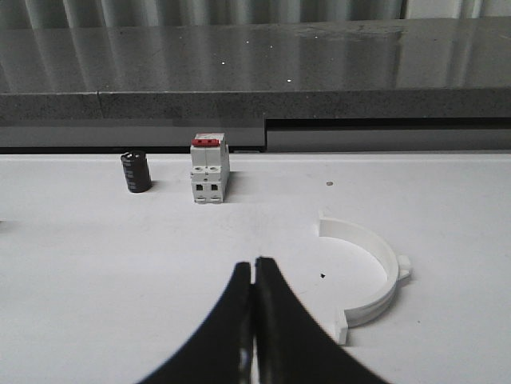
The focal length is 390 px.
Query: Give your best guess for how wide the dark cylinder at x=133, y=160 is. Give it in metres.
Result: 0.027m.
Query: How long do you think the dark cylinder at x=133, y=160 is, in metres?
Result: 0.053m.
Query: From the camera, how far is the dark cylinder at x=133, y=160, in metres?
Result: 0.475m.
